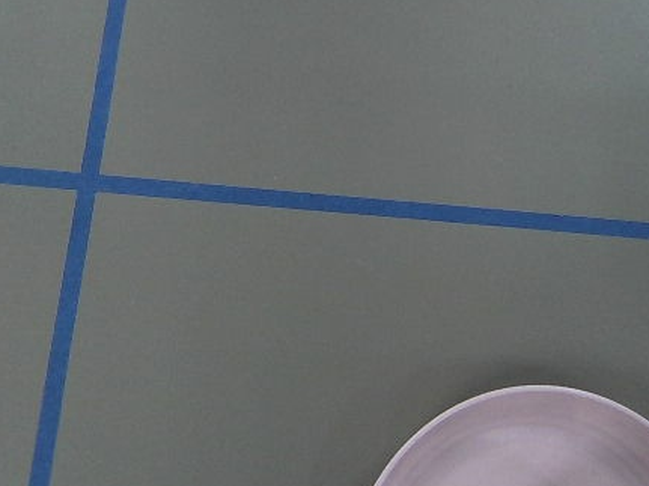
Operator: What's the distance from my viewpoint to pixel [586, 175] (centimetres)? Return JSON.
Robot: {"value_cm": 40.7}
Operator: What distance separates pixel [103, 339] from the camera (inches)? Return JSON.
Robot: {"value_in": 15.3}
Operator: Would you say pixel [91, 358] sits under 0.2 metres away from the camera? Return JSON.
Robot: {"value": false}
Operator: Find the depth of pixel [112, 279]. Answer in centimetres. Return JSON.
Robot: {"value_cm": 39.3}
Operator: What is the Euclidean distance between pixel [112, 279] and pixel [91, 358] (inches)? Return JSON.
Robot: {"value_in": 1.7}
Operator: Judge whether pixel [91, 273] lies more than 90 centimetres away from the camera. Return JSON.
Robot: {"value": false}
